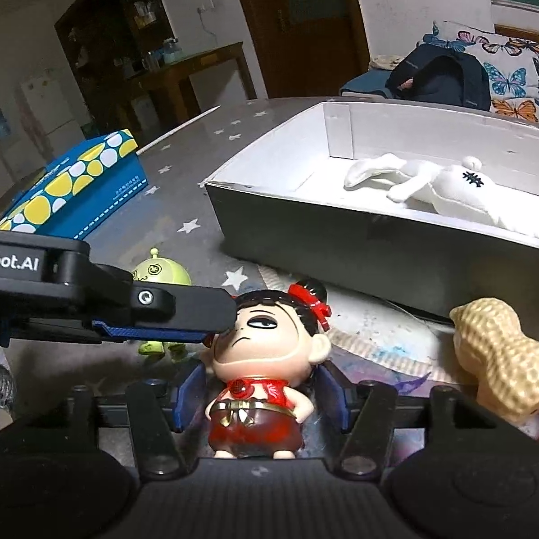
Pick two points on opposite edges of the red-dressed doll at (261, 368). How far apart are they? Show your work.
True size ≈ 4.1 cm
Opposite edges: (211, 367), (311, 369)
Apparent size = √((311 - 211)² + (369 - 367)²) = 100 px
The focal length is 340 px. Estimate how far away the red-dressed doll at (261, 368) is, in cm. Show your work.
Distance = focal length · true size / apparent size = 340 · 4.1 / 100 = 13.9 cm
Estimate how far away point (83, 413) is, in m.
0.070
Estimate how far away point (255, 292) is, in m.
0.153
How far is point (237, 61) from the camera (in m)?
2.127
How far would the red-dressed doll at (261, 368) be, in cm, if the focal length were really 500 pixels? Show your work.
Distance = focal length · true size / apparent size = 500 · 4.1 / 100 = 20.5 cm
